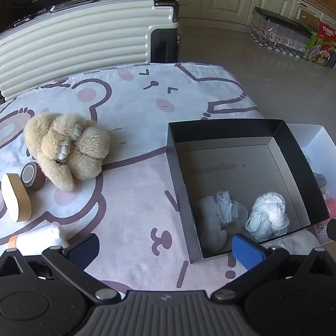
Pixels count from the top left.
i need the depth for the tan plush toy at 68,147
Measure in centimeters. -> 25.5
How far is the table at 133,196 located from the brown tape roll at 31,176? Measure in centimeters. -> 16.6
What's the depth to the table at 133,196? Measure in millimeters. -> 278
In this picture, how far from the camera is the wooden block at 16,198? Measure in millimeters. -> 226
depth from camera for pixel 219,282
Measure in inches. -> 8.8
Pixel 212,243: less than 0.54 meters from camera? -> yes
